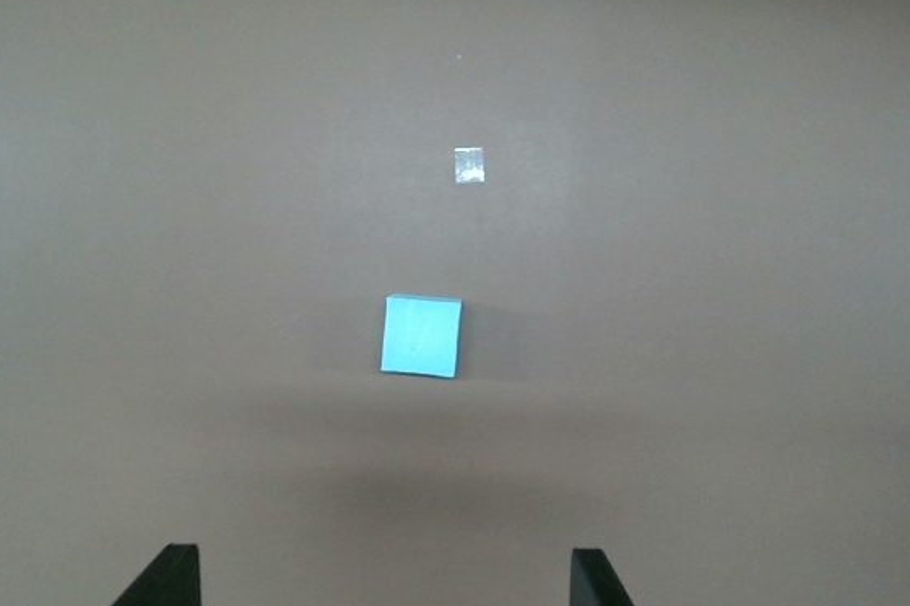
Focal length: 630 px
[request] How far must I push the gripper forward so the fingertips line up with the small sky-blue matte foam-looking cube at (420, 332)? Round it.
[reply] 14 in
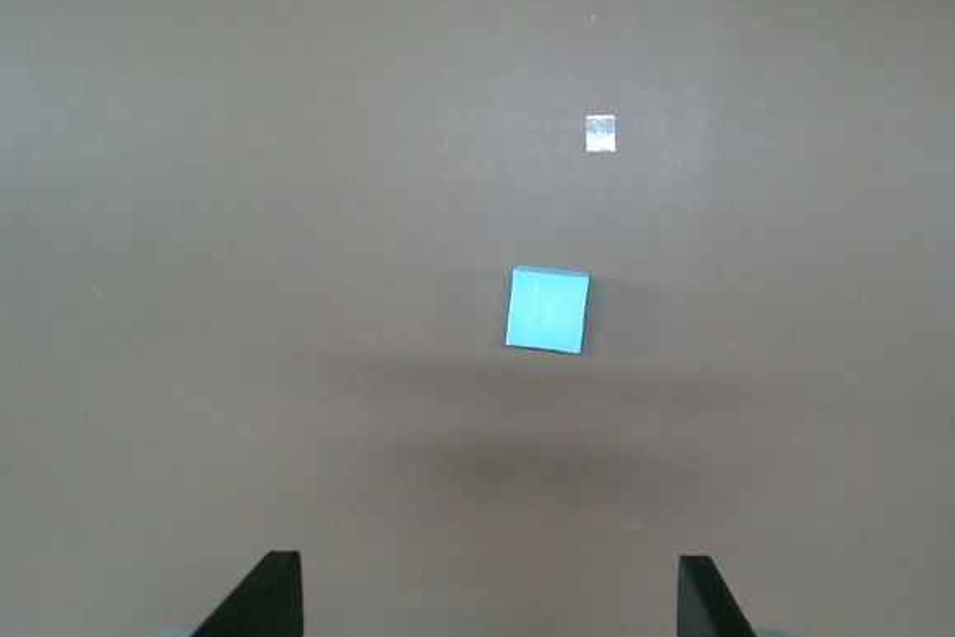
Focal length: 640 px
[request] How far must I push the gripper forward so the fingertips line up with the small sky-blue matte foam-looking cube? Round it.
[reply] 14 in
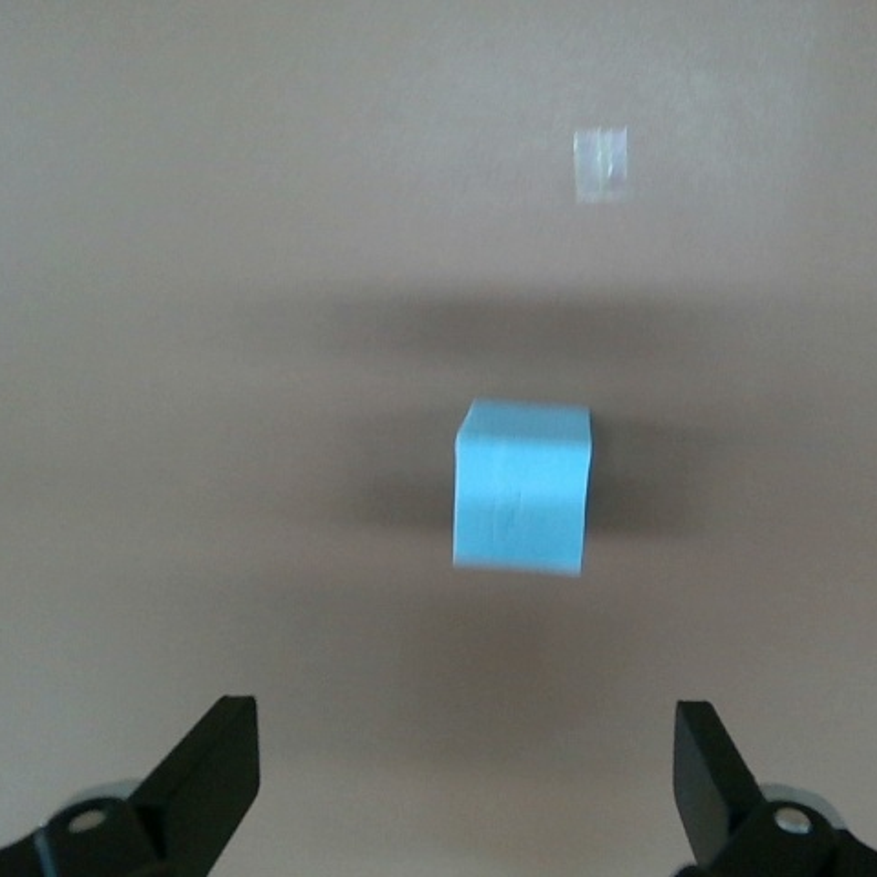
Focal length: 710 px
[request] How far must I push the gripper forward so the fingertips line up with the small sky-blue matte foam-looking cube? Round it.
[reply] 6 in
